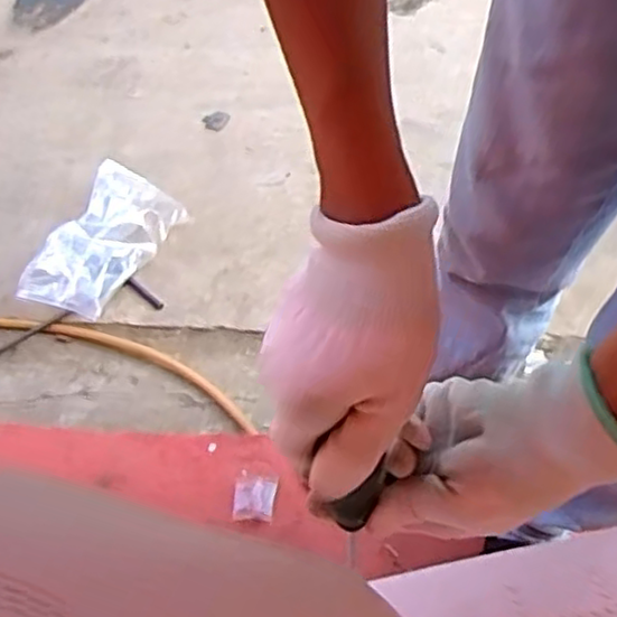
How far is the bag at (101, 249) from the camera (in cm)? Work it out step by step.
Endpoints: (151, 182), (57, 308)
Actual size ≈ 27.1 cm
Apparent size = √((151 − 57)² + (308 − 182)²) = 157 px
Focal length ≈ 760 px
Distance = focal length × actual size ÷ apparent size = 760 × 27.1 ÷ 157 = 131.2 cm
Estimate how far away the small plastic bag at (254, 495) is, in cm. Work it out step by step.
Endpoints: (253, 468), (253, 522)
Actual size ≈ 7.0 cm
Apparent size = 522 − 468 = 54 px
Distance = focal length × actual size ÷ apparent size = 760 × 7.0 ÷ 54 = 98.5 cm
